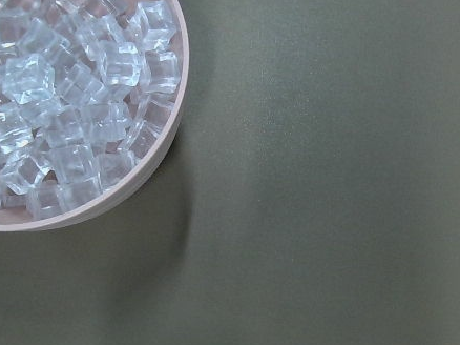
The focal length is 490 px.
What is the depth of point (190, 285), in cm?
34.8
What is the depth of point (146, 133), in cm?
31.7
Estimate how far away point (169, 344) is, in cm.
34.0
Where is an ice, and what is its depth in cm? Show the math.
Location: (27, 82)
Opposite edges: (1, 83), (54, 74)
Size in pixels = √((54 − 1)² + (83 − 74)²) = 54 px
Actual size ≈ 3.5 cm
Distance = focal length × actual size / size in pixels = 490 × 3.5 / 54 = 31.8 cm
